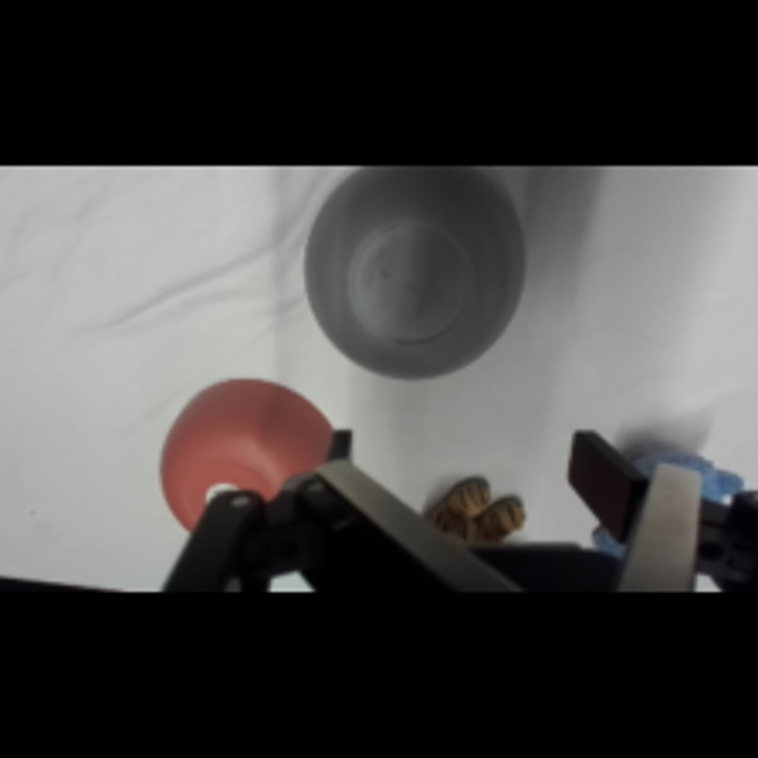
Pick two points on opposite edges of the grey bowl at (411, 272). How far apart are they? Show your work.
Actual size ≈ 15.8 cm
Opposite edges: (306, 272), (522, 272)
Apparent size = 522 - 306 = 216 px
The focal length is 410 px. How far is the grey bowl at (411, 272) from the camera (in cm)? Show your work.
Distance from the camera = focal length × actual size / apparent size = 410 × 15.8 / 216 = 30.0 cm
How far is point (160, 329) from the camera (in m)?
0.374
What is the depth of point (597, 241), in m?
0.317
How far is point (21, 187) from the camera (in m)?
0.339
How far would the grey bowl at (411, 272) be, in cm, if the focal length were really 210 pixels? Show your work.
Distance from the camera = focal length × actual size / apparent size = 210 × 15.8 / 216 = 15.4 cm
